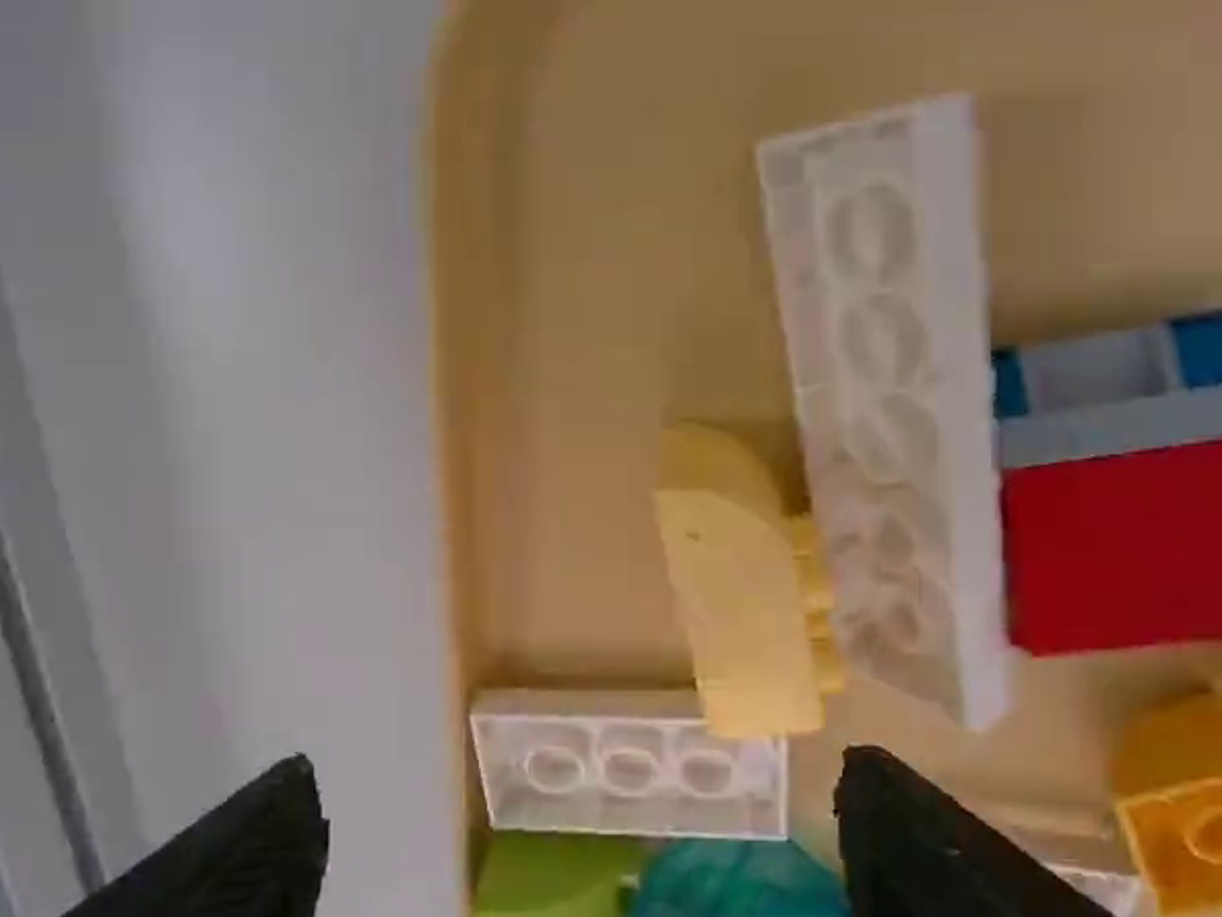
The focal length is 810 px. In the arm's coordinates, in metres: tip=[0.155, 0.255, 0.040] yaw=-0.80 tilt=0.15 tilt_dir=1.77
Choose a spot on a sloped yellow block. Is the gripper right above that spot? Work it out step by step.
Sloped yellow block: pixel (740, 620)
Going straight down, the gripper lands at: (626, 543)
Error right in the picture ≈ 0.021 m
Error up in the picture ≈ 0.000 m
Picture right, in the arm's axes = (cos(yaw), sin(yaw)) = (cos(-0.80), sin(-0.80)) = (0.697, -0.717)
Picture up, in the arm's axes = (-sin(yaw), cos(yaw)) = (0.717, 0.697)
Move = error right * picture right + error up * picture up = 0.021 * (0.697, -0.717) + 0.000 * (0.717, 0.697) = (0.015, -0.015) m
New position = tip + move = (0.155, 0.255) + (0.015, -0.015) = (0.170, 0.240) m
Length of the move = sqrt(0.015^2 + (-0.015)^2) = 0.021 m
Lined up (within 0.02 m)? 0.021 >= 0.02, so no
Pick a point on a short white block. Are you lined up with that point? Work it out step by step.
Short white block: pixel (626, 763)
Going straight down, the gripper lands at: (626, 543)
Error right in the picture ≈ 0.001 m
Error up in the picture ≈ -0.047 m
Picture right, in the arm's axes = (cos(yaw), sin(yaw)) = (cos(-0.80), sin(-0.80)) = (0.697, -0.717)
Picture up, in the arm's axes = (-sin(yaw), cos(yaw)) = (0.717, 0.697)
Move = error right * picture right + error up * picture up = 0.001 * (0.697, -0.717) + (-0.047) * (0.717, 0.697) = (-0.033, -0.033) m
New position = tip + move = (0.155, 0.255) + (-0.033, -0.033) = (0.122, 0.222) m
Length of the move = sqrt((-0.033)^2 + (-0.033)^2) = 0.047 m
Lined up (within 0.02 m)? 0.047 >= 0.02, so no
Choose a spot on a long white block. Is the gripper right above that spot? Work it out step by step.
Long white block: pixel (894, 412)
Going straight down, the gripper lands at: (626, 543)
Error right in the picture ≈ 0.043 m
Error up in the picture ≈ 0.034 m
Picture right, in the arm's axes = (cos(yaw), sin(yaw)) = (cos(-0.80), sin(-0.80)) = (0.697, -0.717)
Picture up, in the arm's axes = (-sin(yaw), cos(yaw)) = (0.717, 0.697)
Move = error right * picture right + error up * picture up = 0.043 * (0.697, -0.717) + 0.034 * (0.717, 0.697) = (0.054, -0.007) m
New position = tip + move = (0.155, 0.255) + (0.054, -0.007) = (0.209, 0.248) m
Length of the move = sqrt(0.054^2 + (-0.007)^2) = 0.054 m
Lined up (within 0.02 m)? 0.054 >= 0.02, so no
